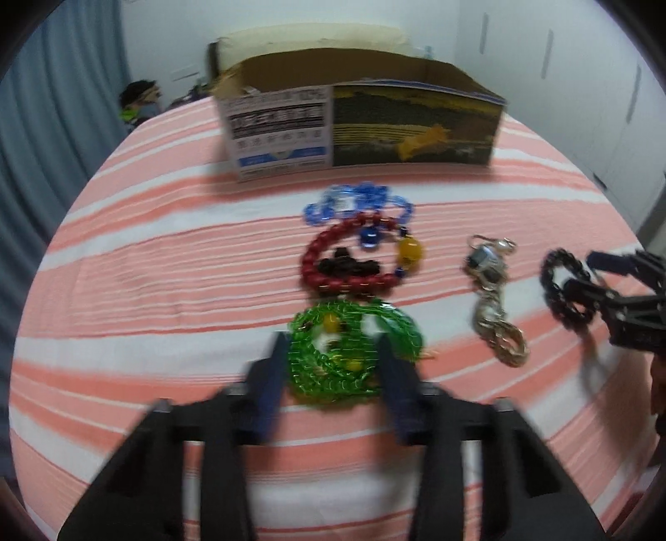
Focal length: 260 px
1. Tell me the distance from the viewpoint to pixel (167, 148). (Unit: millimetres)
279 mm
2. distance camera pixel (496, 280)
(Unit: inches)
5.6 in
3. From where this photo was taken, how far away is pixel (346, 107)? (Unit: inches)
6.7 in
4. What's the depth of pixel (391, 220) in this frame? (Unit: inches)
6.5 in
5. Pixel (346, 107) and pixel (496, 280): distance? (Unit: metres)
0.168 m
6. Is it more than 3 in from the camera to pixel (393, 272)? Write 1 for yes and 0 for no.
1
